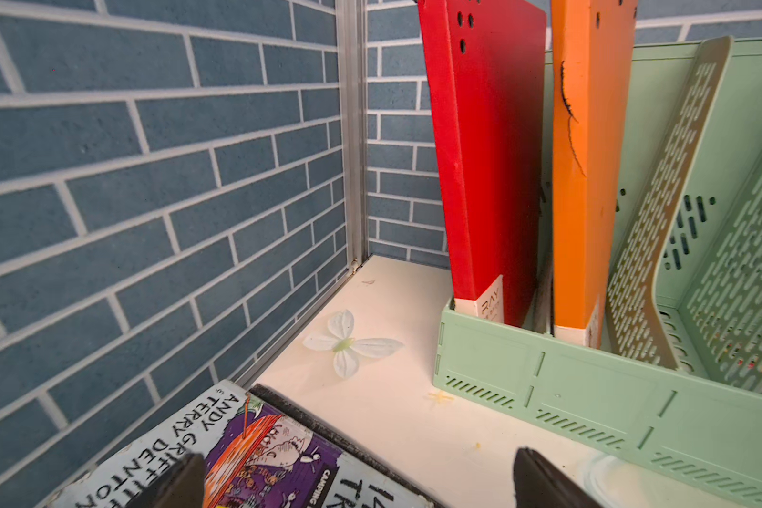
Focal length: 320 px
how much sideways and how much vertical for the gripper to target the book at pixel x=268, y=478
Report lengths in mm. 60 millimeters to the left / 122 millimeters down
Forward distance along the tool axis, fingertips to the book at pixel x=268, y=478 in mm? 72 millimeters
